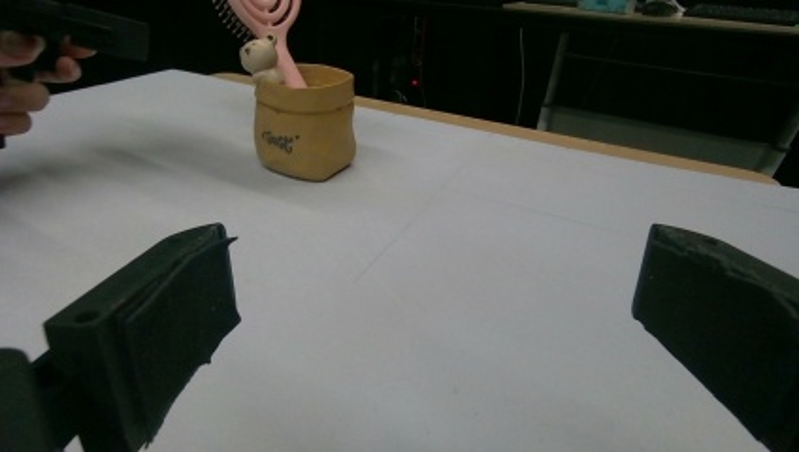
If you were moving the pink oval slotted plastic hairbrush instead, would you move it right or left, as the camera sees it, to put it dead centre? Right.
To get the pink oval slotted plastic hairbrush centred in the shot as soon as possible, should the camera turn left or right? Left.
